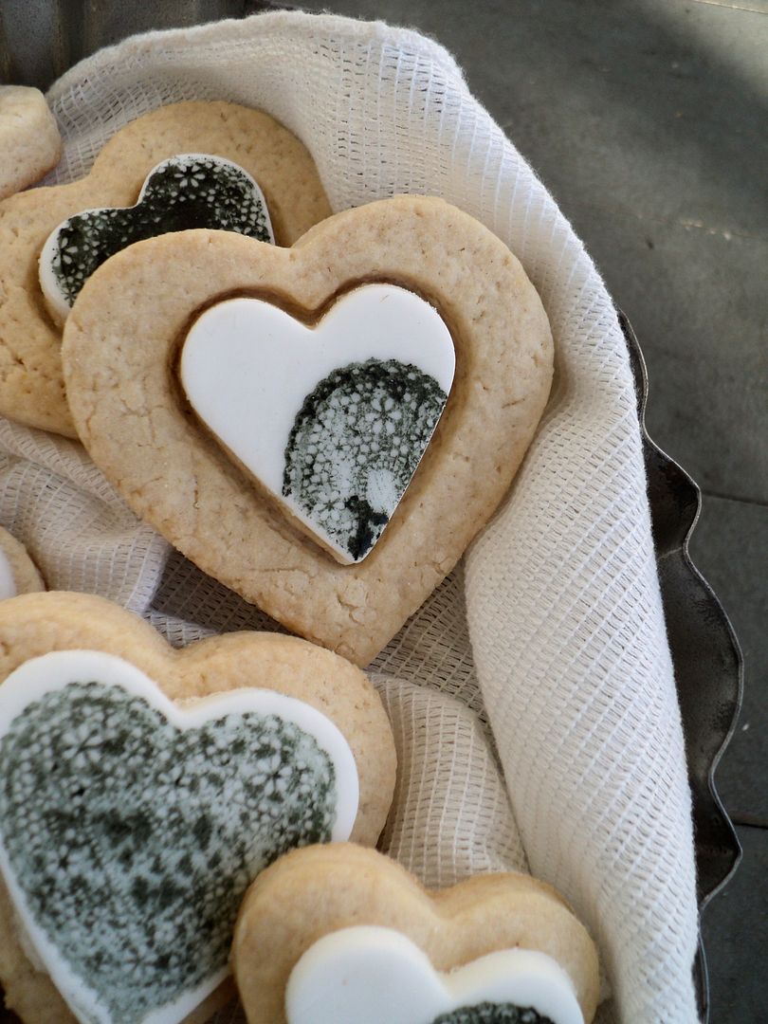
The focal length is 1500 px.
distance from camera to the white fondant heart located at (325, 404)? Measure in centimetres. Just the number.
23.1

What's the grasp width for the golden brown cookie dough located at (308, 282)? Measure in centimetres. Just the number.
7.4

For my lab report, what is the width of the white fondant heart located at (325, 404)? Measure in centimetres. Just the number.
4.1

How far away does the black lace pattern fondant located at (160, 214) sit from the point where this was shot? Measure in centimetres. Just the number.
24.5

